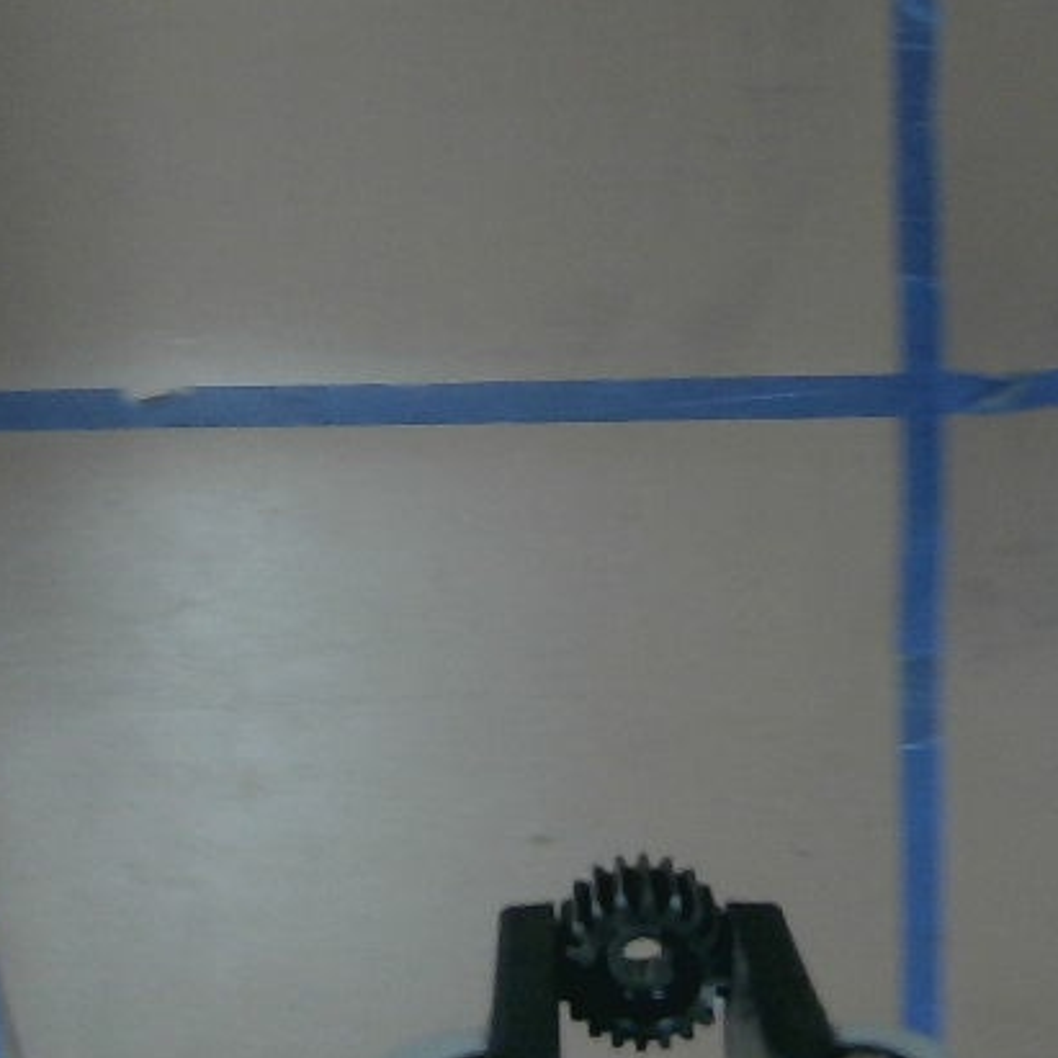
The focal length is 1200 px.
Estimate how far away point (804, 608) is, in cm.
29.1
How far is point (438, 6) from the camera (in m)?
0.275
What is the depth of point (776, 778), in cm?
29.8
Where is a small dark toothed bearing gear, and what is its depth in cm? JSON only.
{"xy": [639, 925], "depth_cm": 14.3}
